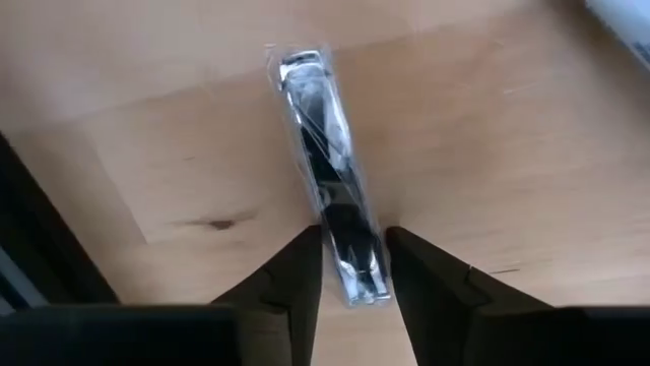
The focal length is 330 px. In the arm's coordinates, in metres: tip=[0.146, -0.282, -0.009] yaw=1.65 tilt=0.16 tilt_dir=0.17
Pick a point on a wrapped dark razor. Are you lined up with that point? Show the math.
Wrapped dark razor: at (330, 193)
Going straight down, the gripper lands at: (358, 243)
Offset right in the image ~ -0.008 m
Offset up in the image ~ 0.021 m
Image right, in the arm's axes = (cos(yaw), sin(yaw)) = (cos(1.65), sin(1.65)) = (-0.079, 0.997)
Image up, in the arm's axes = (-sin(yaw), cos(yaw)) = (-0.997, -0.079)
Move = offset right * image right + offset up * image up = -0.008 * (-0.079, 0.997) + 0.021 * (-0.997, -0.079) = (-0.020, -0.010) m
Target = tip + move = (0.146, -0.282) + (-0.020, -0.010) = (0.126, -0.292) m
Length of the move = sqrt((-0.020)**2 + (-0.010)**2) = 0.022 m
Lined up (within 0.02 m)? 0.022 >= 0.02, so no
